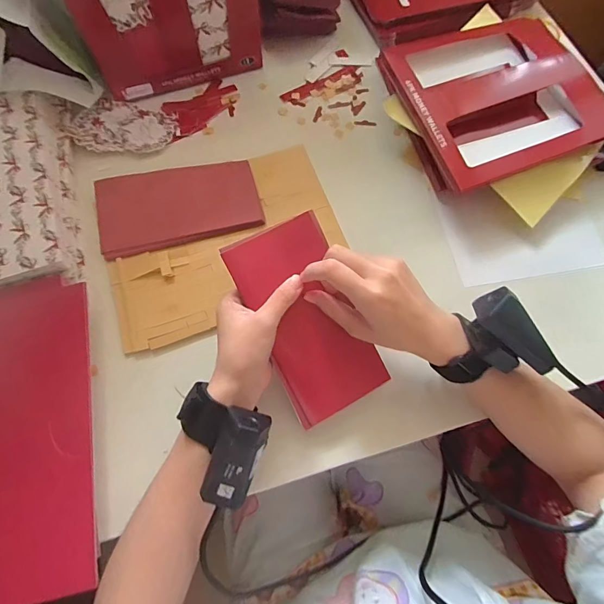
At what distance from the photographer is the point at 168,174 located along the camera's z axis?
1.449 feet

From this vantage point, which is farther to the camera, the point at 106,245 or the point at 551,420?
the point at 106,245

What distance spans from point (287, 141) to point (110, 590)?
47.6 centimetres

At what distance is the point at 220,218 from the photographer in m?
0.434

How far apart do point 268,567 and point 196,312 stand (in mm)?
303

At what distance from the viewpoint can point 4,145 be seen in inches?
16.33

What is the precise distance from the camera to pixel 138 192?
431 mm

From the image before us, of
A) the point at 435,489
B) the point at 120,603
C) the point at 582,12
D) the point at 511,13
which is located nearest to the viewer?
the point at 120,603

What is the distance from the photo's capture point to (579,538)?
0.973 ft

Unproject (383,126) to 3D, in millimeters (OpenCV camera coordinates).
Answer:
(105, -224, 484)

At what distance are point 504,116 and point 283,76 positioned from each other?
298 millimetres

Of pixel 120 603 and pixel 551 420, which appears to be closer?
pixel 120 603

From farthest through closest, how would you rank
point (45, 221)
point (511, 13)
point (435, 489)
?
point (511, 13), point (435, 489), point (45, 221)

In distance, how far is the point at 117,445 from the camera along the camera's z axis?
0.363 metres

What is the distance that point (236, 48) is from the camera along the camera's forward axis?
49.0cm

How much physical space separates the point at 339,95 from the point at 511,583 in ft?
1.951

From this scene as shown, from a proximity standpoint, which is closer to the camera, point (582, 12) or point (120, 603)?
point (120, 603)

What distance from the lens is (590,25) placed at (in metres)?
1.039

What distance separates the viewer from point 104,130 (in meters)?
0.461

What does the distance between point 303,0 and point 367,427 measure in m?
0.535

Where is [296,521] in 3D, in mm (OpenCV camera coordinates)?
(-6, 268, 462)

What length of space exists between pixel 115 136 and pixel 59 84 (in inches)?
3.13

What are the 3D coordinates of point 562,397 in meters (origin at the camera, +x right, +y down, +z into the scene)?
(0.226, 0.083, 0.327)
